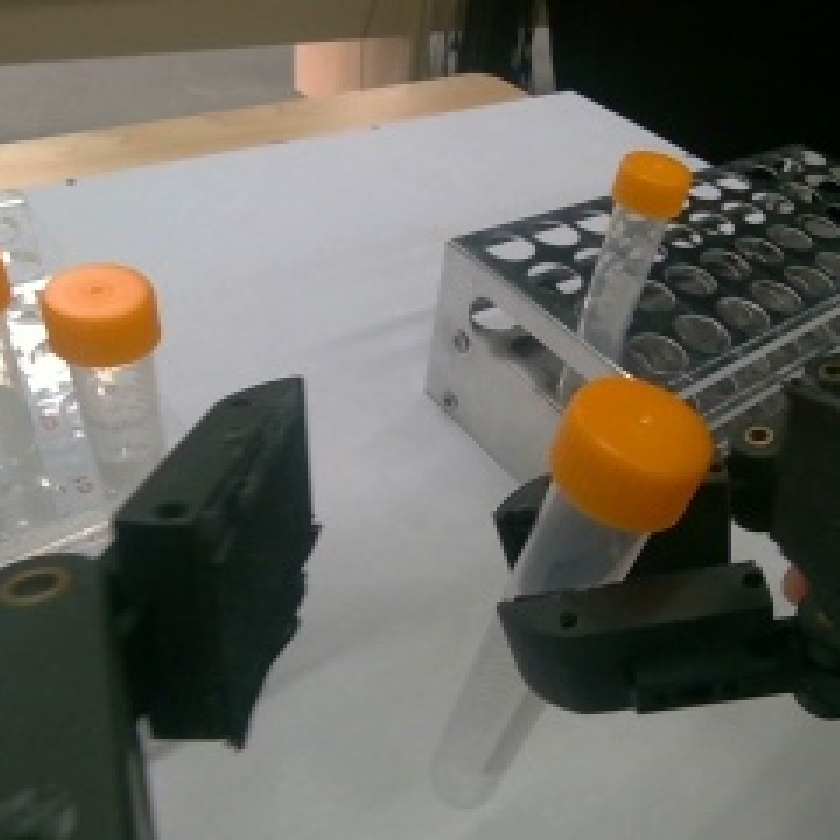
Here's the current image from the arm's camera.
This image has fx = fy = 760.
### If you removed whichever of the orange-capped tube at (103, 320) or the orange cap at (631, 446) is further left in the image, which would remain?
the orange cap

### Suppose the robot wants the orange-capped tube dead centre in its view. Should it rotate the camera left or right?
left

